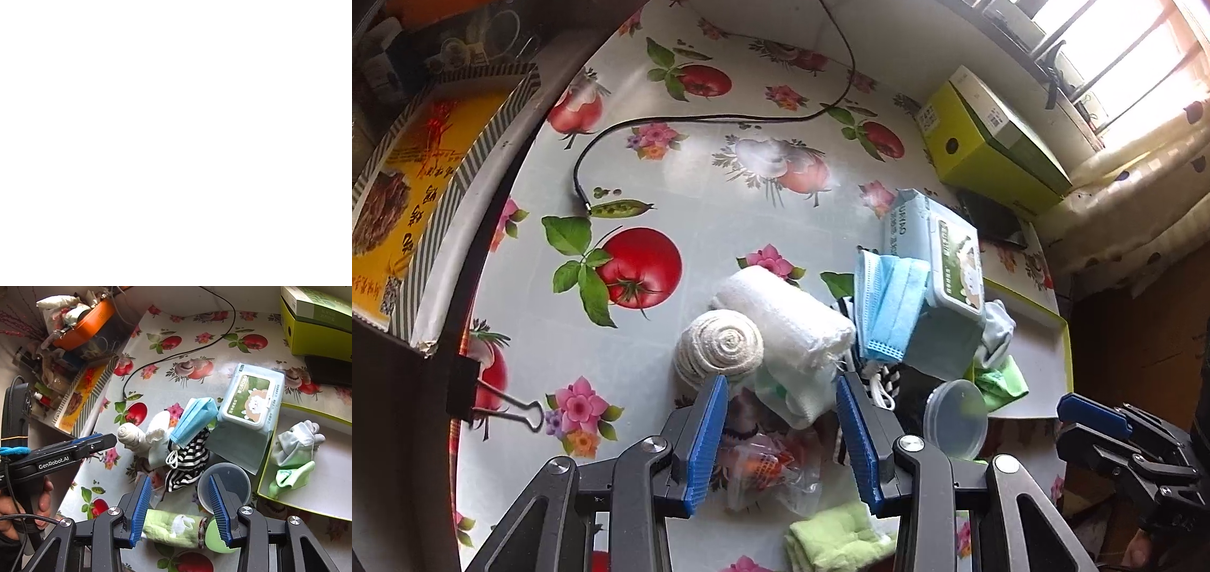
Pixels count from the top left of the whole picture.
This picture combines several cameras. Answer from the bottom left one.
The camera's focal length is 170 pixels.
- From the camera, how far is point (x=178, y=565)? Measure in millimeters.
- I'd say 222 millimeters.
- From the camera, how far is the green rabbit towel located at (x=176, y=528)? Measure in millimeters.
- I'd say 225 millimeters.
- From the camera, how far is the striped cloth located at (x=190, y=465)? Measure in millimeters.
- I'd say 248 millimeters.
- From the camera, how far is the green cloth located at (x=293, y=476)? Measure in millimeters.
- I'd say 159 millimeters.
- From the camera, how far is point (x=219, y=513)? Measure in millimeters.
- I'd say 83 millimeters.
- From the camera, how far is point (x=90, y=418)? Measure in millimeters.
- I'd say 492 millimeters.
